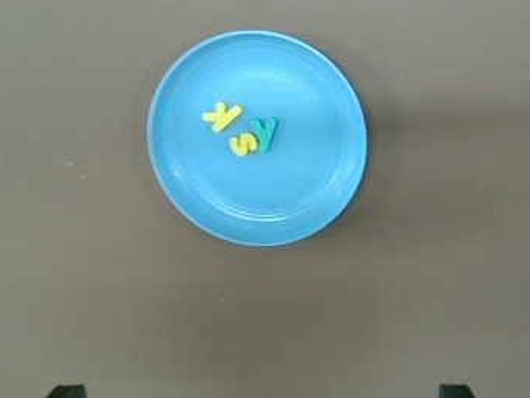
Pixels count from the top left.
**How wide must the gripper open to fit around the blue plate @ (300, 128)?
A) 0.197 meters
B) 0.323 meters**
A)

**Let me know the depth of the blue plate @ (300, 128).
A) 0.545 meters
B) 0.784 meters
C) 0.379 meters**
A)

